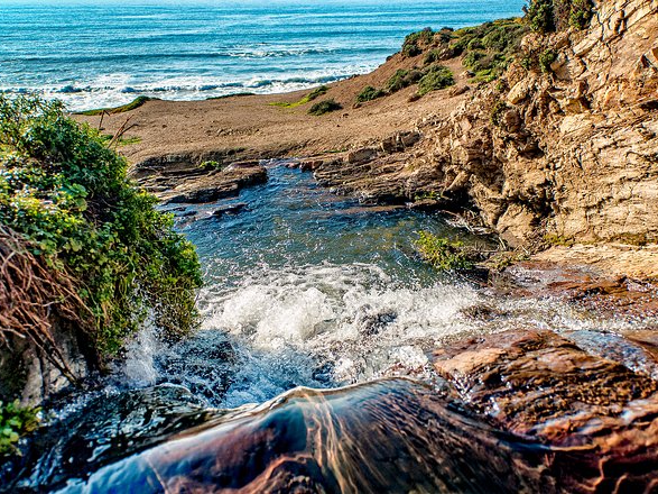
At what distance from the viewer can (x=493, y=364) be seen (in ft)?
17.5

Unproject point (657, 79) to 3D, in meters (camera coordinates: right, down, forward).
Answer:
(6.79, -3.47, 8.38)

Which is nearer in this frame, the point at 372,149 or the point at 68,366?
the point at 68,366

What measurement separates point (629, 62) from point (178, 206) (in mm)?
15779

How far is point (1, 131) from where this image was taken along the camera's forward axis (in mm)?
6165

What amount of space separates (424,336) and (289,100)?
107 ft

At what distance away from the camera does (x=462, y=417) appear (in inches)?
179

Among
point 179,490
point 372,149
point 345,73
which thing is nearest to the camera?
point 179,490

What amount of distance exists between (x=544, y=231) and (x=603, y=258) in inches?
123

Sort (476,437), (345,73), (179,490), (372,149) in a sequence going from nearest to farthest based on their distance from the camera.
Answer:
1. (179,490)
2. (476,437)
3. (372,149)
4. (345,73)

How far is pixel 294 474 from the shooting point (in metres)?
3.66

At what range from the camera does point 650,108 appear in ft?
28.4

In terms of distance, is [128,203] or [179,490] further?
[128,203]

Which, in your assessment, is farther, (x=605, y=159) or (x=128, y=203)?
(x=605, y=159)

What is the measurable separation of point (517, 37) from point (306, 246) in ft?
83.0

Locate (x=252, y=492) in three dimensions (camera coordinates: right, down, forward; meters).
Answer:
(-0.65, 2.10, 3.52)

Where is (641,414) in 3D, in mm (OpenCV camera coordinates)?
(3113, 1667, 4036)

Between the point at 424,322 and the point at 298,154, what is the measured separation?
52.1 feet

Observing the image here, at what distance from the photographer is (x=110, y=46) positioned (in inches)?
2745

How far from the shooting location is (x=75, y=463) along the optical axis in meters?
3.99

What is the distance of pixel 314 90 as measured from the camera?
38.3m

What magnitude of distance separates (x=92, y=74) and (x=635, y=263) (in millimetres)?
59003

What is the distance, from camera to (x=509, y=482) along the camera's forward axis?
3.74 m
